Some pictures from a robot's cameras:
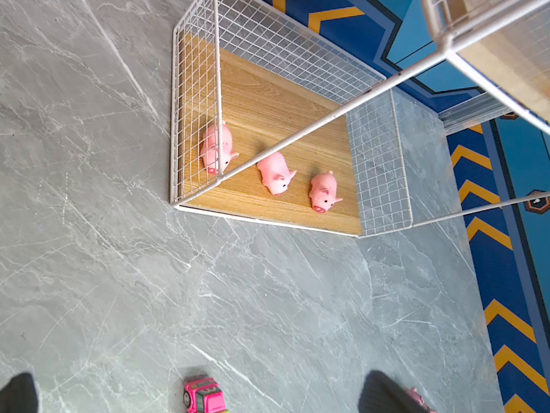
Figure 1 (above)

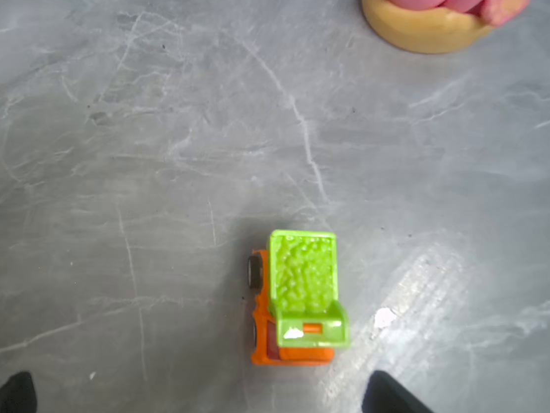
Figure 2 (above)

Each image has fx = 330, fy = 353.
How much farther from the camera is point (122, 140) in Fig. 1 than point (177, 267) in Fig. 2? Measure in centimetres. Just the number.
14.5

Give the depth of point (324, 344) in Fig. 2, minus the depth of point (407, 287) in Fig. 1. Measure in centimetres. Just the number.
-46.7

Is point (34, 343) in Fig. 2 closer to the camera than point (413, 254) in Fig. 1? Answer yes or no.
yes

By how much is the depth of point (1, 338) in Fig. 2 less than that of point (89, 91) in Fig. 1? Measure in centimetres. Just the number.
14.8

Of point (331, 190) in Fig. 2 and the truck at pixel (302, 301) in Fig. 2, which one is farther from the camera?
point (331, 190) in Fig. 2

